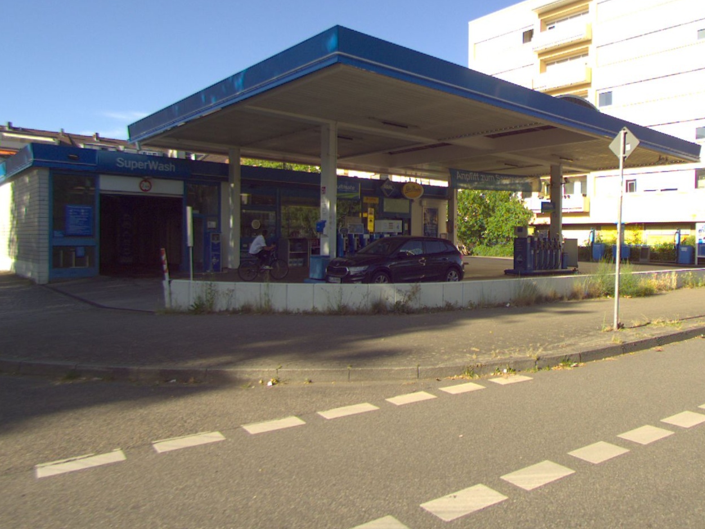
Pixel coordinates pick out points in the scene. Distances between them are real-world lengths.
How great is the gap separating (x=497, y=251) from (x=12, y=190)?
29.6m

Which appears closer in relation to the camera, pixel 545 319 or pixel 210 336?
pixel 210 336

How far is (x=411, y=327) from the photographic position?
870 centimetres

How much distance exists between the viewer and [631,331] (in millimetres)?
8373

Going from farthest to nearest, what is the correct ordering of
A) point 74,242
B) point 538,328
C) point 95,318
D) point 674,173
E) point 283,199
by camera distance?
point 674,173 > point 283,199 > point 74,242 > point 95,318 > point 538,328

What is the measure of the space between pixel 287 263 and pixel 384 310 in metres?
12.4

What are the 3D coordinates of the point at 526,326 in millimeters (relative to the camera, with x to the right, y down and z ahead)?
(2836, 971, 8886)

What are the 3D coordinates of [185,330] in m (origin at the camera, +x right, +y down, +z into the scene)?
(-2.46, 0.94, 8.71)

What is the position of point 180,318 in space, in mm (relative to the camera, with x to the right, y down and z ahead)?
(-2932, 890, 10139)

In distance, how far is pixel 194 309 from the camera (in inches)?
442

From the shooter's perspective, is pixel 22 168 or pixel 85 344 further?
pixel 22 168

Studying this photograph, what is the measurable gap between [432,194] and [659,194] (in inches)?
682

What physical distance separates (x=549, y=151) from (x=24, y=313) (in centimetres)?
1747

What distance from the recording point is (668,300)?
1253 cm

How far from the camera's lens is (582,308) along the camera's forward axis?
36.3ft

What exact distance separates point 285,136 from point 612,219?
27763 millimetres

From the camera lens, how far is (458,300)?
1115 centimetres

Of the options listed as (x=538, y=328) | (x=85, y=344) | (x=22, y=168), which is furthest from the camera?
(x=22, y=168)

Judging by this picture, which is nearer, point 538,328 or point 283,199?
point 538,328

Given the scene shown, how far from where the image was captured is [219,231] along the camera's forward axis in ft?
69.9

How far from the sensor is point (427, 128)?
55.9ft

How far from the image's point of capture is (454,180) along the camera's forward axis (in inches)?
732

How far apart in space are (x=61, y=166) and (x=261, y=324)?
12.6m
